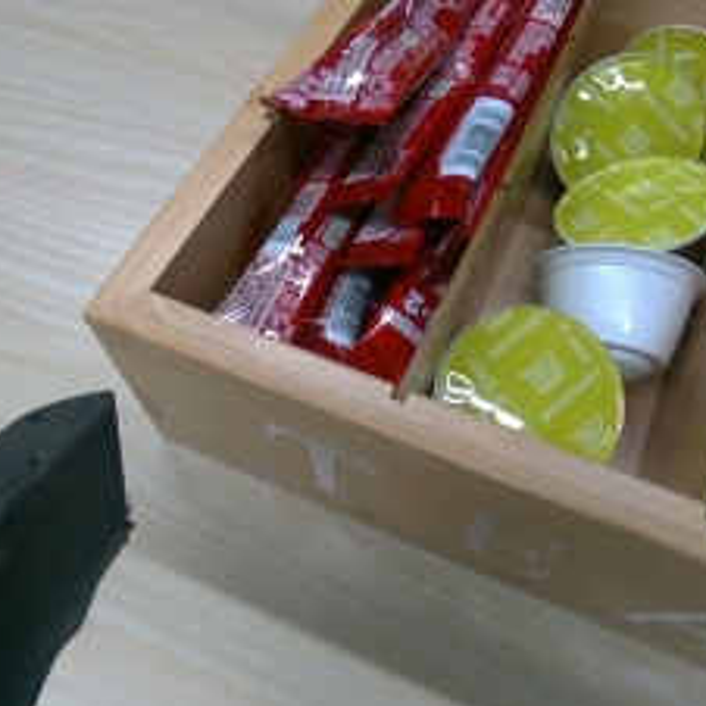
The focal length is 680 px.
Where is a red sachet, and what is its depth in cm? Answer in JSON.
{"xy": [438, 195], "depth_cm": 18.4}
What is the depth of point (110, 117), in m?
0.308
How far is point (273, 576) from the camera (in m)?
0.207
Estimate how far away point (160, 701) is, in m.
0.190
